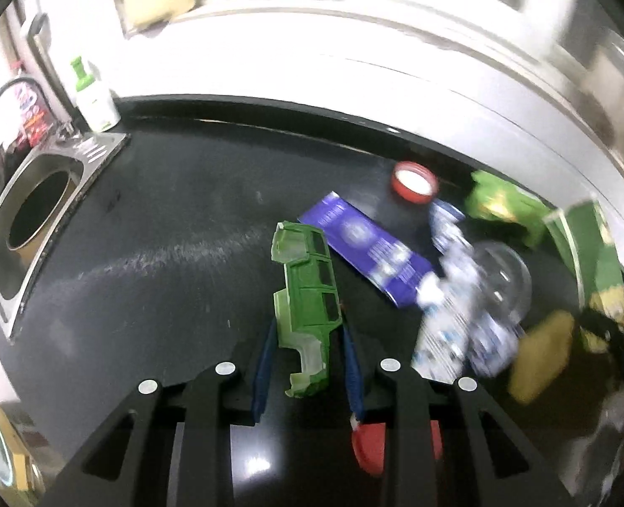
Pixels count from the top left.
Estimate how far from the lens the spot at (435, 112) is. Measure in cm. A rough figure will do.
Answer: The depth is 24 centimetres.
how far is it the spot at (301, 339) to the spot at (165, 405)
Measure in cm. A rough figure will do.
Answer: It's about 6 centimetres.
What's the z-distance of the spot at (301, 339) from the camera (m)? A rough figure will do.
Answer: It's 0.10 metres away.
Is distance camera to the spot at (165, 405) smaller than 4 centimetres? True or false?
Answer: False
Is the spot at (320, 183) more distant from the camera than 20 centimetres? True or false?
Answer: True
